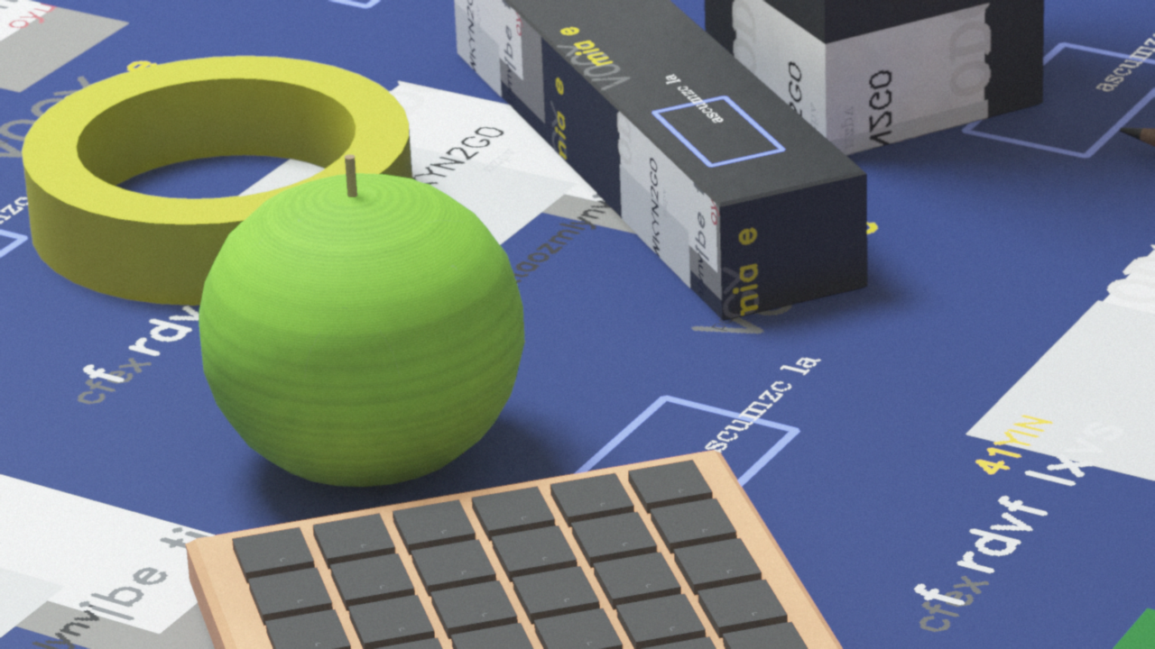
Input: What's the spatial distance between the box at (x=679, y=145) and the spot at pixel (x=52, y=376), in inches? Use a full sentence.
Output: In the real scene, the box at (x=679, y=145) and the spot at pixel (x=52, y=376) are separated by 6.9 inches, point to point.
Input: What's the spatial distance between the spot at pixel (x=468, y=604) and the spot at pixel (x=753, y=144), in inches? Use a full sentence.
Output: In the real scene, the spot at pixel (x=468, y=604) and the spot at pixel (x=753, y=144) are separated by 8.2 inches, point to point.
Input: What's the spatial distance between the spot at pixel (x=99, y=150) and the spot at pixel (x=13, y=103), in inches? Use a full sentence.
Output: In the real scene, the spot at pixel (x=99, y=150) and the spot at pixel (x=13, y=103) are separated by 2.8 inches, point to point.
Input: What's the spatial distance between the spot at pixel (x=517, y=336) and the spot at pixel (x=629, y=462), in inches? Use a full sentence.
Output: In the real scene, the spot at pixel (x=517, y=336) and the spot at pixel (x=629, y=462) are separated by 1.8 inches, point to point.
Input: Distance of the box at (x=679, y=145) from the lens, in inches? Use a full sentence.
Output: The z-distance from the camera to the box at (x=679, y=145) is 44.1 inches.
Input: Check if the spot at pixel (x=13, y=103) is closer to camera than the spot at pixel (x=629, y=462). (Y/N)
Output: N
